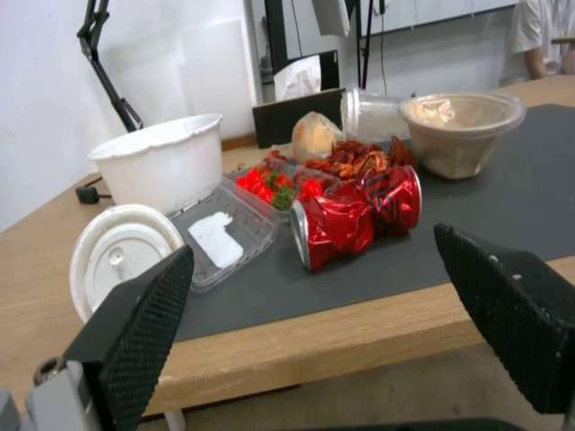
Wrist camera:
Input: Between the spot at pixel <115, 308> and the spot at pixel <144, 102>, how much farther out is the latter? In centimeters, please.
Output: Approximately 66.9 centimetres.
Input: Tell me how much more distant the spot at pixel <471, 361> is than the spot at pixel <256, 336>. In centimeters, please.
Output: Approximately 82.8 centimetres.
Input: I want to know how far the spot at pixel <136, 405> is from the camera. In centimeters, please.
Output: Approximately 7.9 centimetres.
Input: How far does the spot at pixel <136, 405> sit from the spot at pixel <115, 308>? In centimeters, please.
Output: Approximately 2.1 centimetres.
